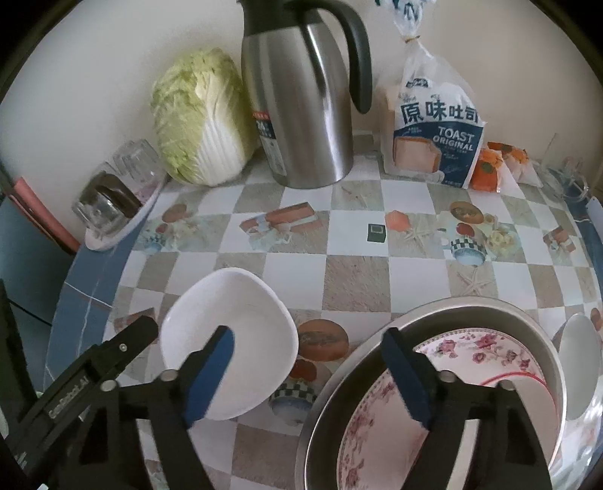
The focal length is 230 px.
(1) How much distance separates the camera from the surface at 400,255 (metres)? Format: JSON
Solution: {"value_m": 0.231}
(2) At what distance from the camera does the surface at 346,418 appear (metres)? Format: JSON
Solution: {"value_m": 0.123}
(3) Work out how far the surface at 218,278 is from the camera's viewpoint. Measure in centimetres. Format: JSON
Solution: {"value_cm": 18.3}
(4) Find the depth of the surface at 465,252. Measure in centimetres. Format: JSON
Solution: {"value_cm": 21.9}
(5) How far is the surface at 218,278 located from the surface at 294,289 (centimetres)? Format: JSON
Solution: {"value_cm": 8.1}
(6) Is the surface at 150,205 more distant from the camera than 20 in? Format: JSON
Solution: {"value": false}
